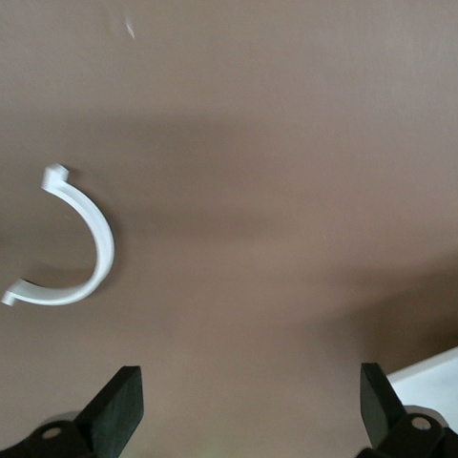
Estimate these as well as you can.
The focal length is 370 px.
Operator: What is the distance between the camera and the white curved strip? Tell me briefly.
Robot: Roughly 18.1 inches from the viewpoint.
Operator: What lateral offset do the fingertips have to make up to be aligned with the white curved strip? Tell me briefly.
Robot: Best guess: 11.9 inches left.
